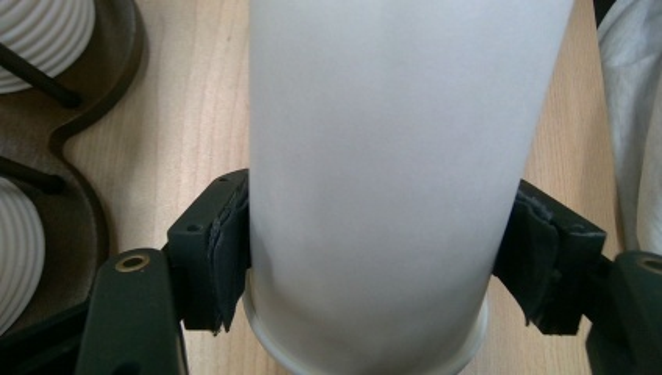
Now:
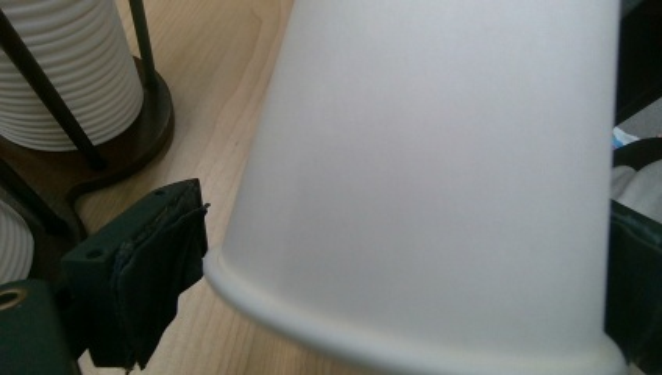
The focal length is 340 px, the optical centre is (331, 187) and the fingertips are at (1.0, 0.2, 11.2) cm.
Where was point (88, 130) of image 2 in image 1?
[35, 60]
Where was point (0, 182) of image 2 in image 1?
out of view
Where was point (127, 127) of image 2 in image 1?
[85, 44]
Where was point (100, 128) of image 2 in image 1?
[52, 55]
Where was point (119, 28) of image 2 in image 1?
out of view
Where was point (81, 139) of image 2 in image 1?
[32, 74]
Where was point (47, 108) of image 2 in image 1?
out of view
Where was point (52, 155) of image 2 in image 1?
[11, 99]
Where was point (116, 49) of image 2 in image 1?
out of view
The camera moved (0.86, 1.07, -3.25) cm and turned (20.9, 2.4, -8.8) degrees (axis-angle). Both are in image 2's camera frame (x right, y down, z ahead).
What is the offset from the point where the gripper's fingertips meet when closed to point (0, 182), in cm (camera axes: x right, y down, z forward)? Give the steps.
Match in image 1: out of view, so can't triangulate
Depth ≈ 12.3 cm
Right of the camera = (x − centre x) × depth / focal length = (0 − 331) × 12.3 / 340 = -12.0 cm
Down from the camera = (y − centre y) × depth / focal length = (182 − 187) × 12.3 / 340 = -0.2 cm
Offset = (right, down, depth) − fingertips = (-12.0, -0.2, 12.3) − (1.0, 0.2, 11.2) = (-13.0, -0.4, 1.1) cm
Between the fingers? no
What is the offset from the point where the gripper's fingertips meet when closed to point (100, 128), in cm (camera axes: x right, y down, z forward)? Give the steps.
Match in image 1: (52, 55)
Lens distortion: small
With the camera's turn undone = (52, 55) rotated by (-20.9, -2.4, 8.8) degrees = (67, 144)
Disparity in x = 67 − 100 = -33 px
Pixels from centre = 67 − 331 = -264 px
Depth = (focal length × move right − pixels from centre × move ahead) / disparity = (340 × 0.86 − (-264) × (-3.25)) / (-33) = (292.4 − 858) / (-33) = -565.6 / (-33) = 17.1 cm
Right of the camera = (x − centre x) × depth / focal length = (100 − 331) × 17.1 / 340 = -11.6 cm
Down from the camera = (y − centre y) × depth / focal length = (128 − 187) × 17.1 / 340 = -3.0 cm
Offset = (right, down, depth) − fingertips = (-11.6, -3.0, 17.1) − (1.0, 0.2, 11.2) = (-12.6, -3.2, 5.9) cm
Between the fingers? no
